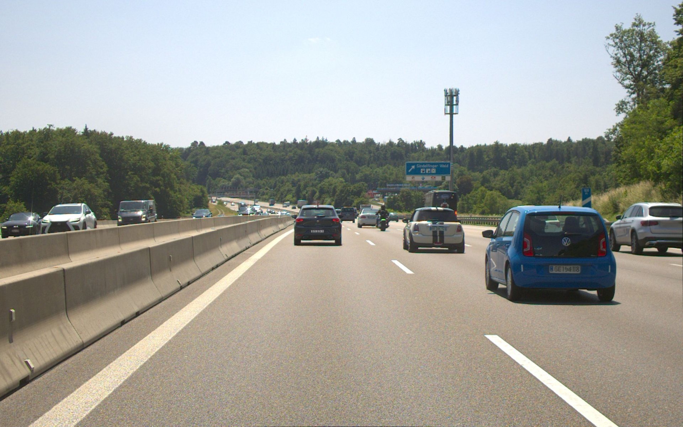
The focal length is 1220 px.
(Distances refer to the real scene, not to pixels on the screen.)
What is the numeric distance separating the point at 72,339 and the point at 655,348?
590 cm

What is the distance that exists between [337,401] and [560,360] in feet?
10.8

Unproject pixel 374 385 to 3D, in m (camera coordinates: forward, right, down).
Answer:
(10.00, 0.28, 1.43)

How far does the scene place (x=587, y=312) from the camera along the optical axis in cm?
1659

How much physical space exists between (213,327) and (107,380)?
14.2 ft

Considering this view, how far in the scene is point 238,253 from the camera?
102 ft

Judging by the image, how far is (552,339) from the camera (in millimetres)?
13337

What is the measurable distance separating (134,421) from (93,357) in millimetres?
3651

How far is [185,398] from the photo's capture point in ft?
30.7

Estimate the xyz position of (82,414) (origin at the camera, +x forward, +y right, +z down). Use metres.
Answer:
(8.59, -1.81, 1.44)

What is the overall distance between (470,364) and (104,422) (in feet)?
13.5

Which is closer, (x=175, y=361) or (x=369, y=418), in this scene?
(x=369, y=418)

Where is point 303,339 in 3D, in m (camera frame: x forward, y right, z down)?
(13.21, -0.39, 1.41)

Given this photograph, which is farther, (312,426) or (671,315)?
(671,315)

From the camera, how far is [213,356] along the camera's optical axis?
11785mm

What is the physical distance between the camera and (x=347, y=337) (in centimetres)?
1358

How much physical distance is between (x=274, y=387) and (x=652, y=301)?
403 inches

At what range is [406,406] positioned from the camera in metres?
9.02

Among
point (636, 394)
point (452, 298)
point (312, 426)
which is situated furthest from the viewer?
point (452, 298)

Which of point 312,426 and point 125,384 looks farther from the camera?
point 125,384

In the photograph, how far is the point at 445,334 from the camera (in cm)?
1400

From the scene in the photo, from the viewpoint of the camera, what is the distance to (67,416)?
8533mm

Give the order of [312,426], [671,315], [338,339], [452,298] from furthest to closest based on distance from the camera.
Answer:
[452,298]
[671,315]
[338,339]
[312,426]
